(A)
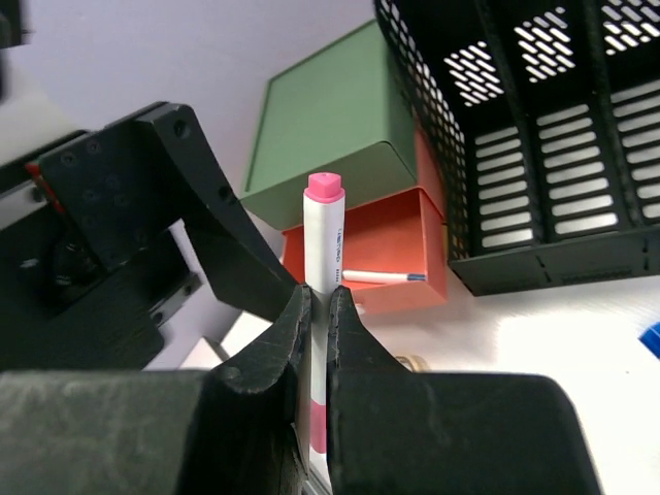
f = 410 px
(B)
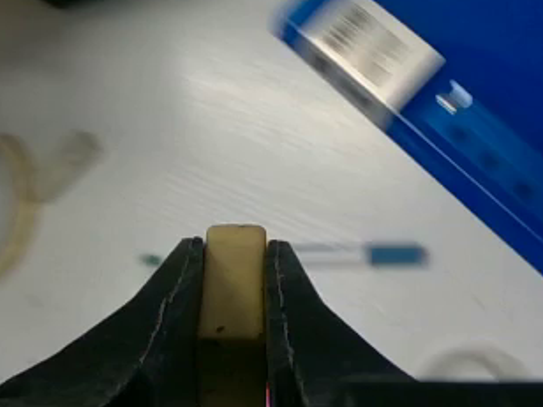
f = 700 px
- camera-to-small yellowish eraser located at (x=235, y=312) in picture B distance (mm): 121
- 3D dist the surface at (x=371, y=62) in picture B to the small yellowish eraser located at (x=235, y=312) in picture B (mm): 294
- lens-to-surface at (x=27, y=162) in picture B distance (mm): 469
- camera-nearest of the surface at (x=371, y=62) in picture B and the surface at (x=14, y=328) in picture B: surface at (x=371, y=62) in picture B
